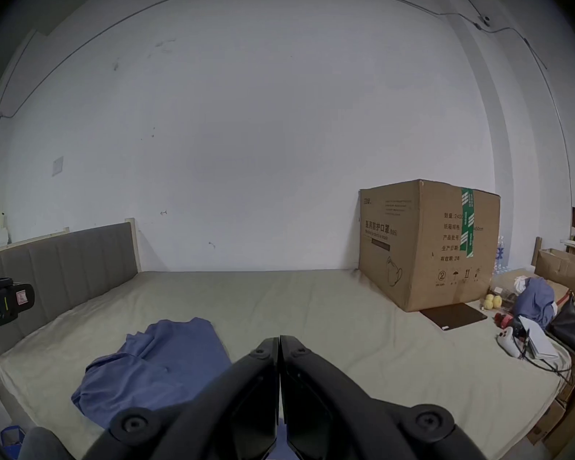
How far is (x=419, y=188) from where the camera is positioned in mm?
622

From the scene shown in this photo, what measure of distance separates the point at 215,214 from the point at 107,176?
0.981 metres

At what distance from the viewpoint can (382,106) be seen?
1.139 m

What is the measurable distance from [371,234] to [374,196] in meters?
0.200

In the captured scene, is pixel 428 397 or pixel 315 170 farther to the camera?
pixel 315 170

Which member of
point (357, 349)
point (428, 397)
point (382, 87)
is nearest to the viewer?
point (428, 397)

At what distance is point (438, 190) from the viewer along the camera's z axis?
0.617 meters

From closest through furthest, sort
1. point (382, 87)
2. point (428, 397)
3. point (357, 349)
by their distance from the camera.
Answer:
point (428, 397) → point (357, 349) → point (382, 87)

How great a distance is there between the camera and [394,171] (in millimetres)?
1200

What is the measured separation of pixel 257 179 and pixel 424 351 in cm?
115.0

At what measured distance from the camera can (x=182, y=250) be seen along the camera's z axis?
123.9 cm

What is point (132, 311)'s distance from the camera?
0.652m

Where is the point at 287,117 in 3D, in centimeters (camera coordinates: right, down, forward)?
(0.5, -69.2, 115.7)

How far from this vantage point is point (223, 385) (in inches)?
2.23

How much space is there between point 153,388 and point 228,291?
2.030 ft

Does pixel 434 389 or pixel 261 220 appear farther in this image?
pixel 261 220

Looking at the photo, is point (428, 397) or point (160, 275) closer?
point (428, 397)

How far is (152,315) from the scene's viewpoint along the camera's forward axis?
25.16 inches

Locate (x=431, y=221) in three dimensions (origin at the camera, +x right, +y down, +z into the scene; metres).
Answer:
(0.516, -0.041, 0.630)

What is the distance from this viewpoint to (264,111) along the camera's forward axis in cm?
115.1

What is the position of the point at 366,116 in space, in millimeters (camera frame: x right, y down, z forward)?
(504, -737, 1153)

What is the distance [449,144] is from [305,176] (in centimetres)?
114.9

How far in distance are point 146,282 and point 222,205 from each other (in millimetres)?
656
